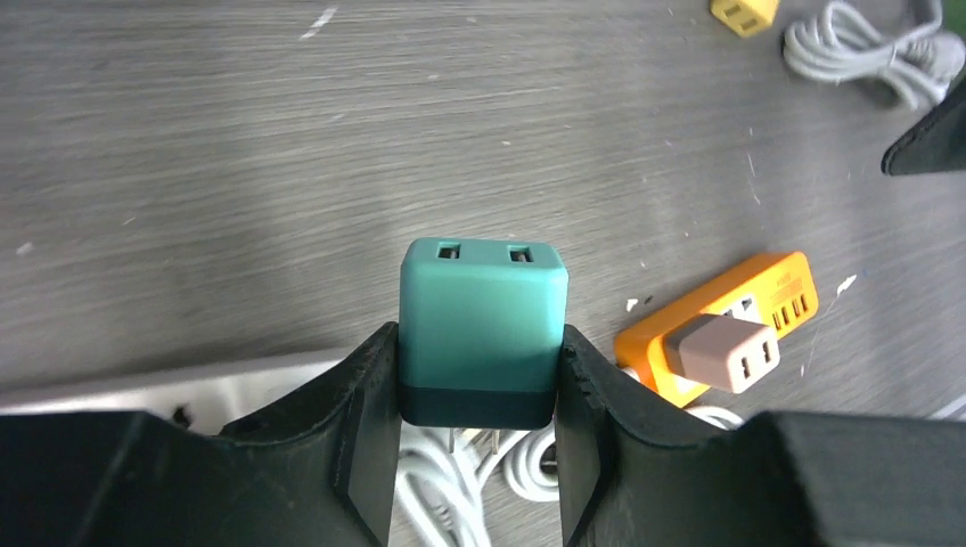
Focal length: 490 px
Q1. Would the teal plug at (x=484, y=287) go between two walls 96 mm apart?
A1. Yes

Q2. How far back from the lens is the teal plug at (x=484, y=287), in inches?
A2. Around 4.5 in

